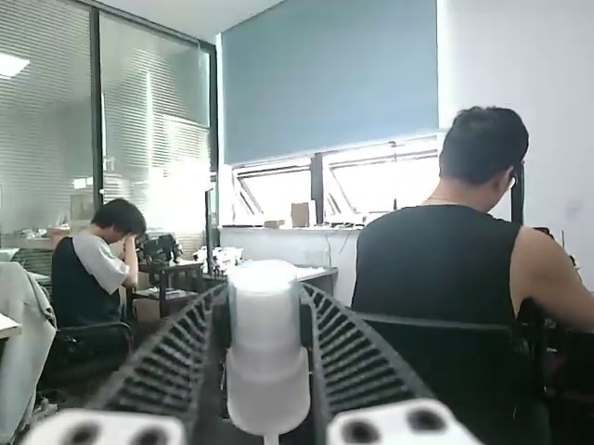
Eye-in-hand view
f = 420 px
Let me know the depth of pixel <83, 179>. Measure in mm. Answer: 2818 millimeters
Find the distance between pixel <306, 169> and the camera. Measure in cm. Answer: 272.8 centimeters
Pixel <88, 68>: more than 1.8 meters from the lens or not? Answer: Yes
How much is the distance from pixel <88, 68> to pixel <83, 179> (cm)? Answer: 74.9 centimeters
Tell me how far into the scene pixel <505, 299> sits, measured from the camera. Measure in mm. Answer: 834 millimeters
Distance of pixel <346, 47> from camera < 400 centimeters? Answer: Yes
